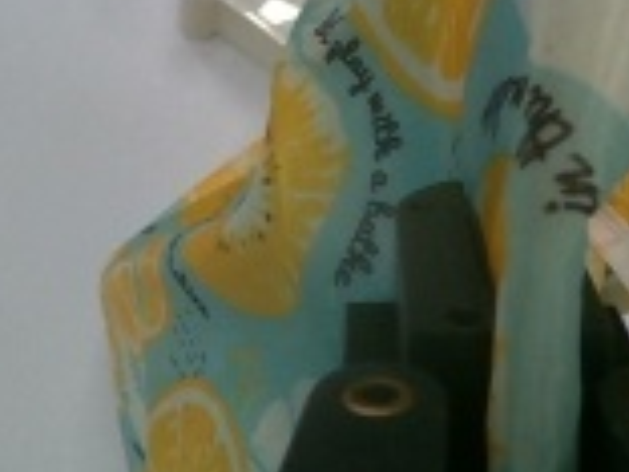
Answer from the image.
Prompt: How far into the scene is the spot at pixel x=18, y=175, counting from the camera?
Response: 0.326 m

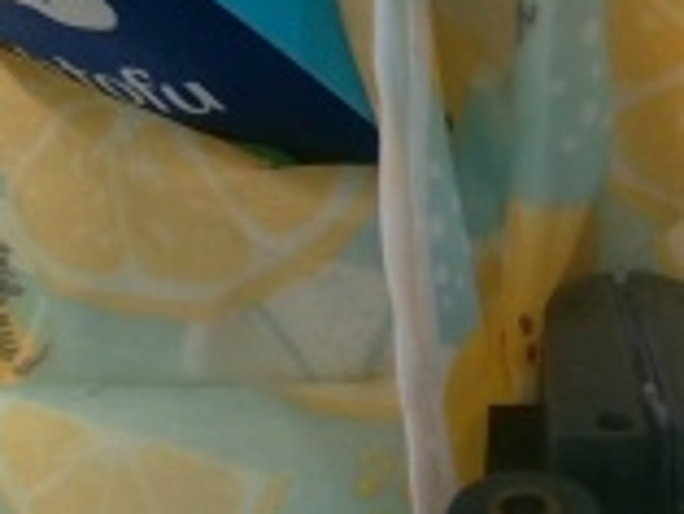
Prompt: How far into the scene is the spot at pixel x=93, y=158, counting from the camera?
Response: 0.133 m

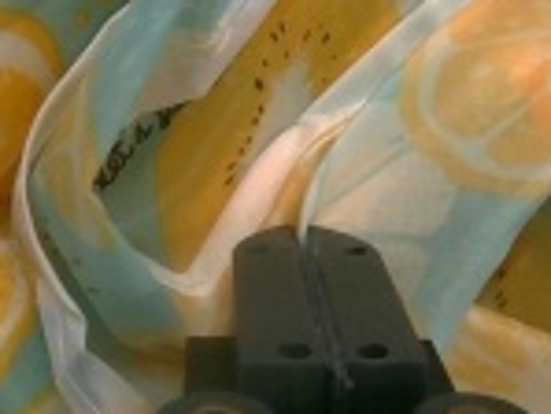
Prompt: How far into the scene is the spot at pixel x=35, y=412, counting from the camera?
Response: 0.117 m

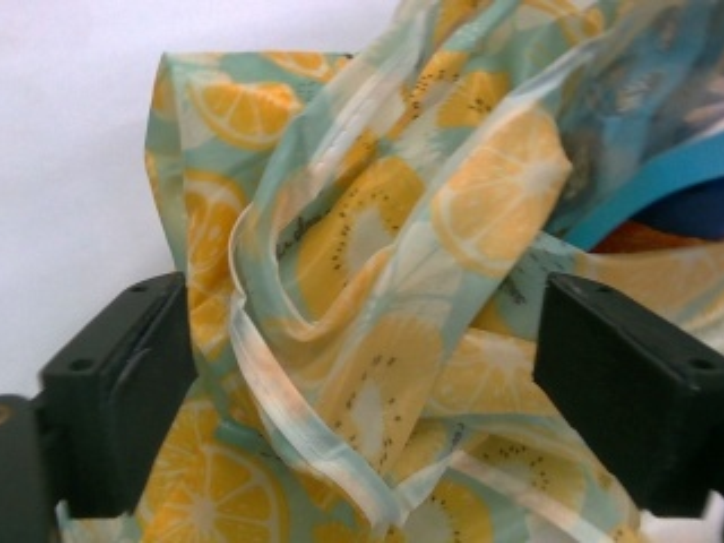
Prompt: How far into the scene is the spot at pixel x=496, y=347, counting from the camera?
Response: 0.136 m

